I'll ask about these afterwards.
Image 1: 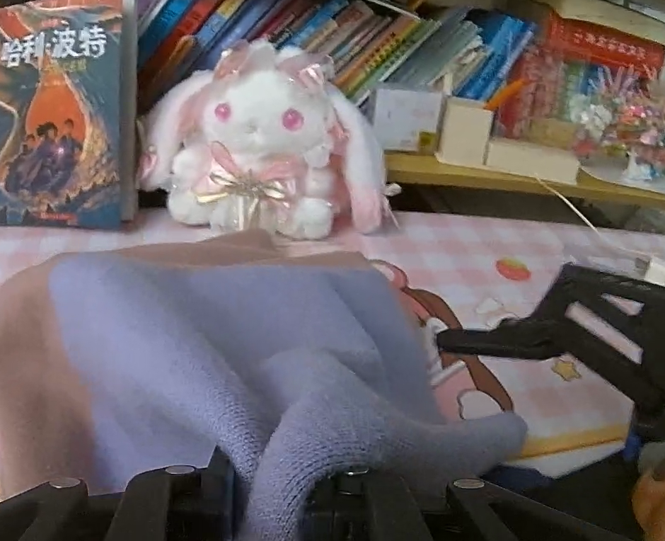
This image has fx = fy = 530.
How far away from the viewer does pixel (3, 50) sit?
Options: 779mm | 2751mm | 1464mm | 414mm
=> 414mm
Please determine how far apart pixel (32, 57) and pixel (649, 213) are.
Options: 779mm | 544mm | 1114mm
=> 779mm
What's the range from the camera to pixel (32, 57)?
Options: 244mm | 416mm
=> 416mm
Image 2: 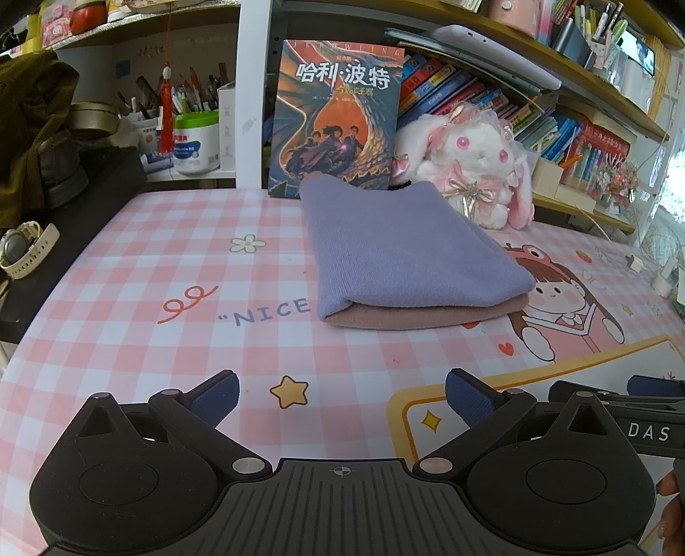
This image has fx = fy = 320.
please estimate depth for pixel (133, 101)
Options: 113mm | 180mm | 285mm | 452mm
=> 452mm
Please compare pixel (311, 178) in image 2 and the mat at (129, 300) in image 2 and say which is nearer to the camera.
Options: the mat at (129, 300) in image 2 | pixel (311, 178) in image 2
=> the mat at (129, 300) in image 2
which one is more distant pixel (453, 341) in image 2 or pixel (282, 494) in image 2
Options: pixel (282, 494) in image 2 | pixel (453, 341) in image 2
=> pixel (453, 341) in image 2
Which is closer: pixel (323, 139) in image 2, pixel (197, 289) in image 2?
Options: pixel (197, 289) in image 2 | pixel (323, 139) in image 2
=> pixel (197, 289) in image 2
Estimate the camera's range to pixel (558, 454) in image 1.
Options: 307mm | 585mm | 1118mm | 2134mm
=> 307mm
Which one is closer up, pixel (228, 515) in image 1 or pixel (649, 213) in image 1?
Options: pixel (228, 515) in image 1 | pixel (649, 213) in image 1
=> pixel (228, 515) in image 1
